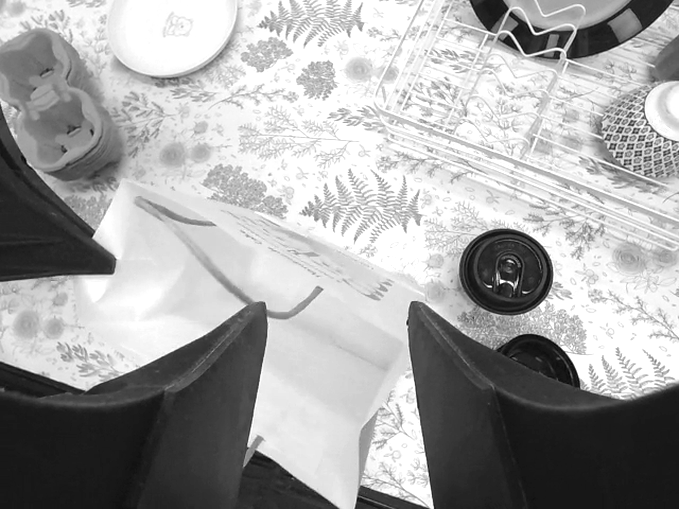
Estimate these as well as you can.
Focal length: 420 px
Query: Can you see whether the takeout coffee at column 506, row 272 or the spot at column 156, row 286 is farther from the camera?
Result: the takeout coffee at column 506, row 272
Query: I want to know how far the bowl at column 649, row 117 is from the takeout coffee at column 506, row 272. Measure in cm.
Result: 25.2 cm
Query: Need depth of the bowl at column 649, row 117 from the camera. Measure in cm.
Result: 45.8 cm
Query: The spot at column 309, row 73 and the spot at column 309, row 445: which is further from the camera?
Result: the spot at column 309, row 73
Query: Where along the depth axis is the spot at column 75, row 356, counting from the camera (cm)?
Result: 54.6 cm
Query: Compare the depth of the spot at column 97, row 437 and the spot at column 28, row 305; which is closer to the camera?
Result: the spot at column 97, row 437
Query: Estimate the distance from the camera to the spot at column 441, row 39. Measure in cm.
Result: 58.2 cm
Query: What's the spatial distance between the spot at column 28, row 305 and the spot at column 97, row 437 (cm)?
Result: 65.6 cm
